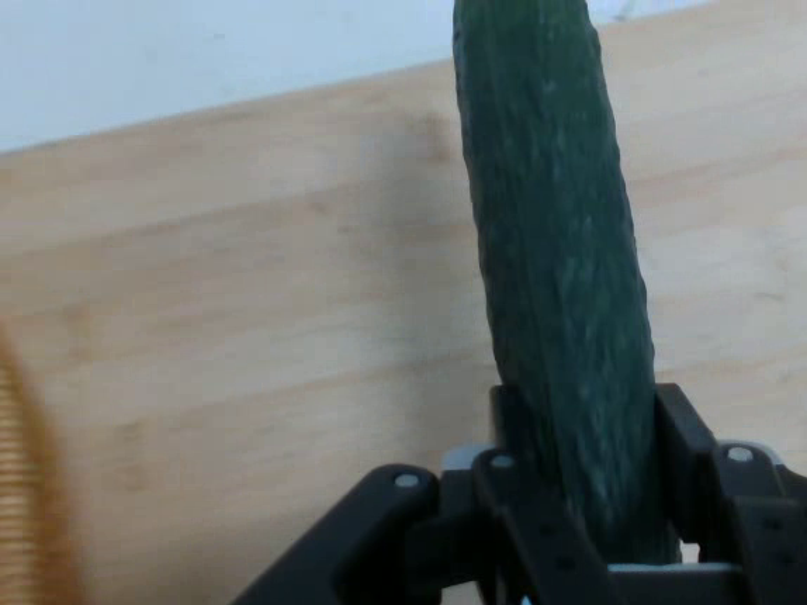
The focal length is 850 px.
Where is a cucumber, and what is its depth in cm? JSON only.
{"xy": [564, 280], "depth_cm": 17.4}
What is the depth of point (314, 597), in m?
0.113
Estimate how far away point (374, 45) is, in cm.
34.6
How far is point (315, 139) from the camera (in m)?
0.323
